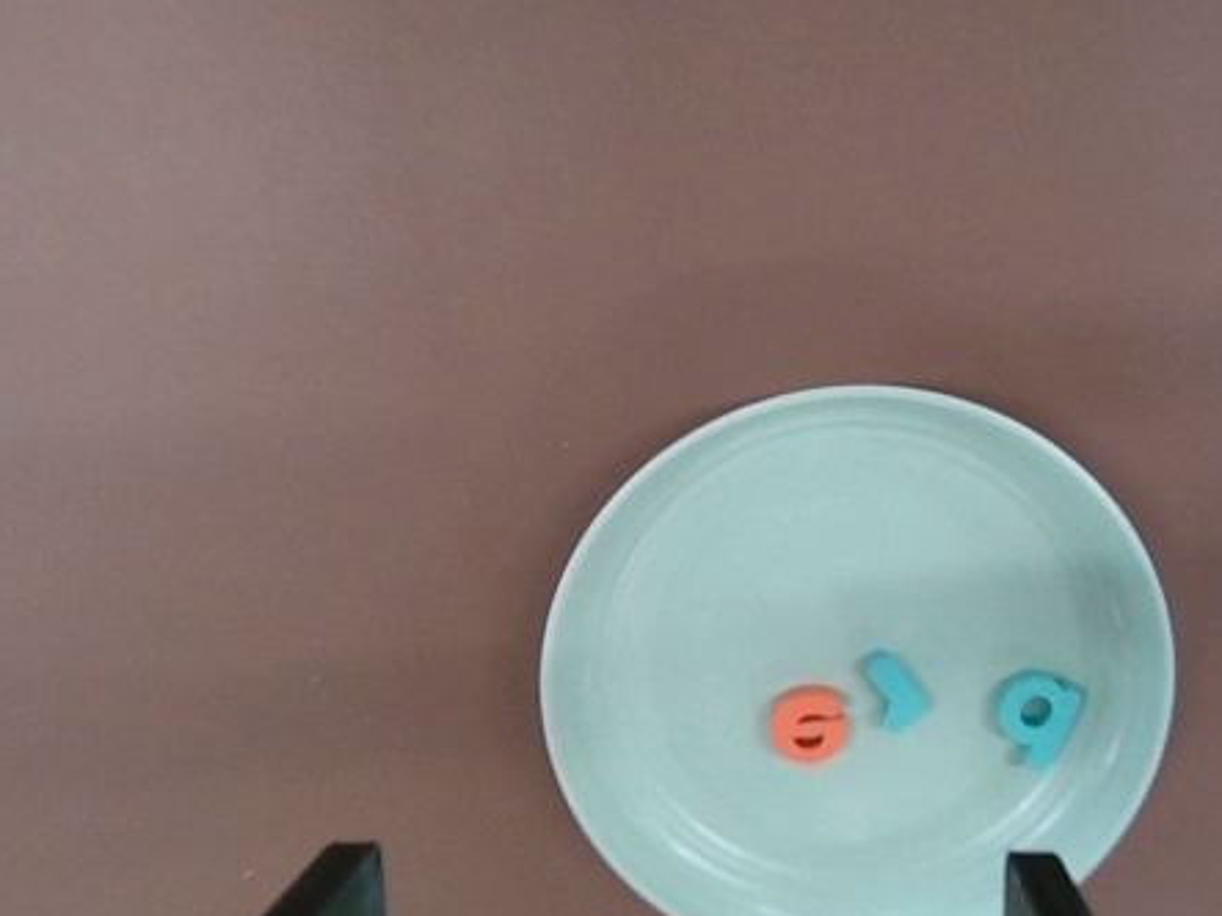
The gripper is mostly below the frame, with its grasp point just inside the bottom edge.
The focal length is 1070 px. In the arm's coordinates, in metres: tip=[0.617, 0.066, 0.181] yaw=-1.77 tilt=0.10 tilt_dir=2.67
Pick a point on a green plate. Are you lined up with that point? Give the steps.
Green plate: pixel (713, 580)
Where the gripper would land: (750, 549)
Offset right in the image ≈ -0.012 m
Offset up in the image ≈ -0.011 m
Image right, in the arm's axes = (cos(yaw), sin(yaw)) = (cos(-1.77), sin(-1.77)) = (-0.198, -0.980)
Image up, in the arm's axes = (-sin(yaw), cos(yaw)) = (0.980, -0.198)
Move = offset right × image right + offset up × image up = -0.012 × (-0.198, -0.980) + (-0.011) × (0.980, -0.198) = (-0.008, 0.014) m
New position = tip + move = (0.617, 0.066) + (-0.008, 0.014) = (0.609, 0.080) m
Distance to move = √((-0.008)² + 0.014²) = 0.016 m
Lined up (within 0.02 m)? 0.016 < 0.02, so yes
